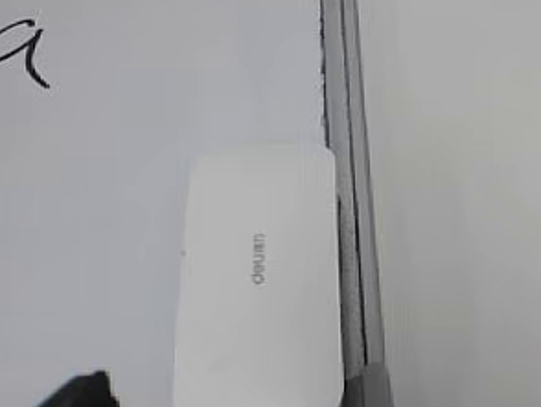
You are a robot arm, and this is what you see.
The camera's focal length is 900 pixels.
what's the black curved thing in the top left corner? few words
Part of a handwritten letter

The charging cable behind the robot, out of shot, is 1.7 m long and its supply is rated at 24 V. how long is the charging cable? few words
1.7 m

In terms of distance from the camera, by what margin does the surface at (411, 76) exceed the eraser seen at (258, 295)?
12 cm

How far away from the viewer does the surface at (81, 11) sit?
51 cm

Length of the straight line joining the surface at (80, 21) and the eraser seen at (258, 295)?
23 cm

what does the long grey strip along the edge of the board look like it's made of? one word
Metal

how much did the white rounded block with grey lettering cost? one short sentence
I can't tell its price from the photo.

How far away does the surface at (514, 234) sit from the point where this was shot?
39 cm

